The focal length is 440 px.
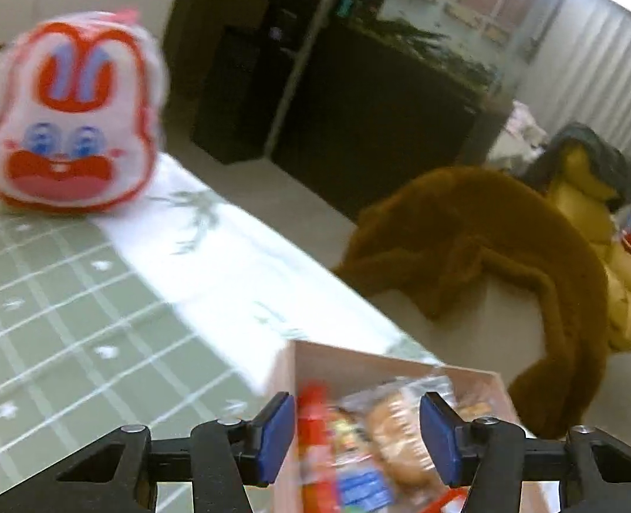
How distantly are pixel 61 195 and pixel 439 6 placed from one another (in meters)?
2.092

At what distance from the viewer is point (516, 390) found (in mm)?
587

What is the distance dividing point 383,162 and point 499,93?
670mm

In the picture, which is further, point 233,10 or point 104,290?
point 233,10

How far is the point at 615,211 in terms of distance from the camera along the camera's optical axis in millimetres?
2076

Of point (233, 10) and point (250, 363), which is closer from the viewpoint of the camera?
point (250, 363)

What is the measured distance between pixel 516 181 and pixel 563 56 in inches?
164.69

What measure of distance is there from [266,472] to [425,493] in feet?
0.795

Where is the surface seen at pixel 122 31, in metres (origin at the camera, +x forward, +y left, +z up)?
(0.356, 0.190, 0.219)

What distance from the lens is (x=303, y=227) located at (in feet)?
7.083

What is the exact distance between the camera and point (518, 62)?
5.806ft

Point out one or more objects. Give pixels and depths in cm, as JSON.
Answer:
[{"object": "red-and-white rabbit-face bag", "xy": [70, 113], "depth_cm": 36.4}, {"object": "green checked tablecloth", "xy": [32, 320], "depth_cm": 31.1}, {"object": "brown furry throw", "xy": [500, 259], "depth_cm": 65.9}, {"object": "open wooden box", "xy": [390, 364], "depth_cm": 32.8}]

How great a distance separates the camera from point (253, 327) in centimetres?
39.4

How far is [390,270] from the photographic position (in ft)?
2.467

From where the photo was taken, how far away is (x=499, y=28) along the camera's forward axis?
5.726 feet

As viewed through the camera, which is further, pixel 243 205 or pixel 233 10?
pixel 233 10

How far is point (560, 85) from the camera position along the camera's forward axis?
3.803 metres

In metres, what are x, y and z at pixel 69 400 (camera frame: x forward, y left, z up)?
(0.273, 0.183, -0.100)
